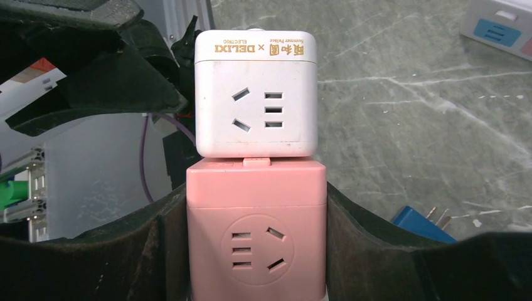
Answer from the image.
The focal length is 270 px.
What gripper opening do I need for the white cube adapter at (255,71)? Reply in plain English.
The white cube adapter at (255,71) measures 2.1 in across.
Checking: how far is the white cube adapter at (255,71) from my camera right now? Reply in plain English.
From where the picture was taken, the white cube adapter at (255,71) is about 4.7 in away.
